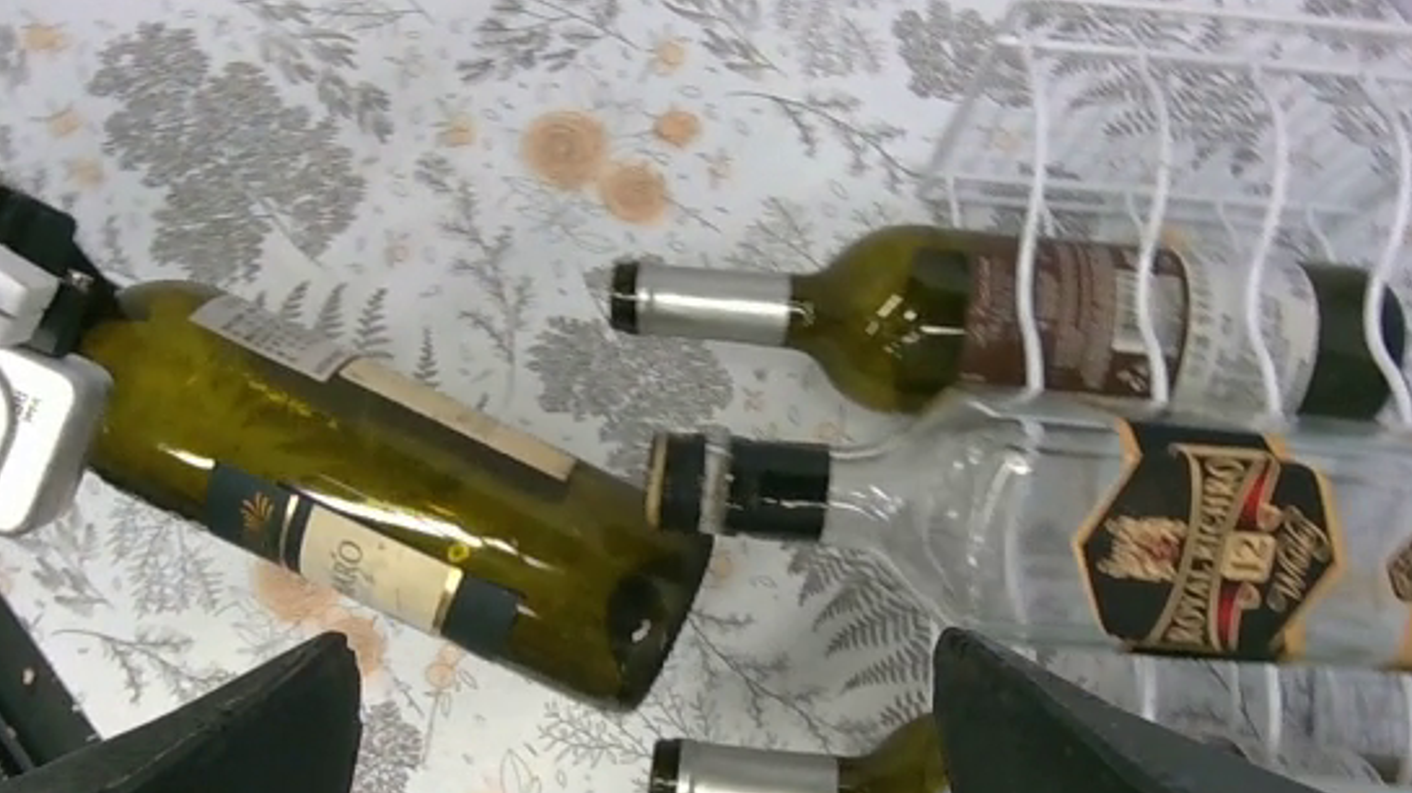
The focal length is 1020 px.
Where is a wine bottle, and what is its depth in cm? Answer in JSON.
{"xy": [247, 426], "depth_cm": 30.8}
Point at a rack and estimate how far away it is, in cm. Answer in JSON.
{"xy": [1123, 94], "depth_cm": 48.9}
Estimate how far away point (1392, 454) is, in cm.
26.0
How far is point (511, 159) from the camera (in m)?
0.488
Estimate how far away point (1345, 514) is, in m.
0.258
